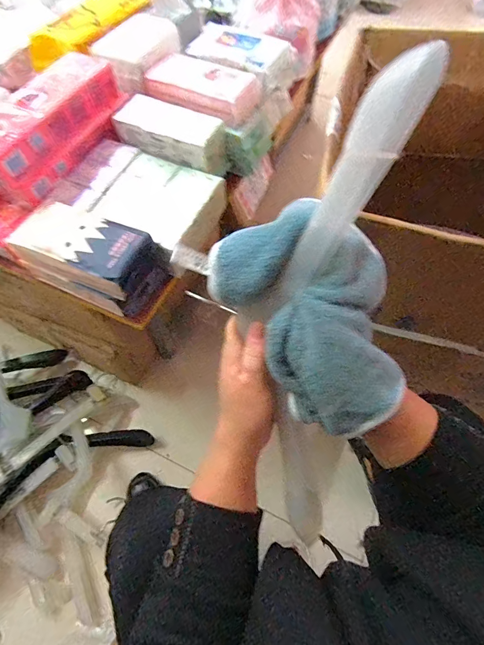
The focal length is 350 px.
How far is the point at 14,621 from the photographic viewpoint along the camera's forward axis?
27.65 inches

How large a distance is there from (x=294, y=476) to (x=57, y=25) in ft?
3.070

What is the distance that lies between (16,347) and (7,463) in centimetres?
37.7

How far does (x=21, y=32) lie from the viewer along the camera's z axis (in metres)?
0.669

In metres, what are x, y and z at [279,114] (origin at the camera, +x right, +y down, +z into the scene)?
(0.073, -0.402, 0.676)

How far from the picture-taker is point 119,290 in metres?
0.442

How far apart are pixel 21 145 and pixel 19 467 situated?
2.127 feet

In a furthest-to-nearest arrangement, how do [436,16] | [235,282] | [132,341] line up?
1. [436,16]
2. [132,341]
3. [235,282]

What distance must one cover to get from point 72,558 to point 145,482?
20.4 cm

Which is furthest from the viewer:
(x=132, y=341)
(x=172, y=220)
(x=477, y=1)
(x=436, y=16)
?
(x=436, y=16)

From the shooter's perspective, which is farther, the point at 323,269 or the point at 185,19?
the point at 185,19

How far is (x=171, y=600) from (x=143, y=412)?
650mm

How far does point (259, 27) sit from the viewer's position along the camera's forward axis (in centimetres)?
71.4

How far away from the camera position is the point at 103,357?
0.810 meters

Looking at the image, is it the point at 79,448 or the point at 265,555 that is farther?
the point at 79,448

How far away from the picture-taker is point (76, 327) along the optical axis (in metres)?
0.783

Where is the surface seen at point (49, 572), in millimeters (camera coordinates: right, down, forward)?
(-405, 526, 737)

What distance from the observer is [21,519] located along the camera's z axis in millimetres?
752

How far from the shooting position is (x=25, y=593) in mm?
716

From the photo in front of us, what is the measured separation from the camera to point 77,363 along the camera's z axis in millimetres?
969

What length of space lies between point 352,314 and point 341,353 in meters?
0.033

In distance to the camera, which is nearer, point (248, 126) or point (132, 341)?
point (248, 126)

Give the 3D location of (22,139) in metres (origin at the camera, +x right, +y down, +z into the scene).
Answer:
(-0.294, -0.244, 0.467)
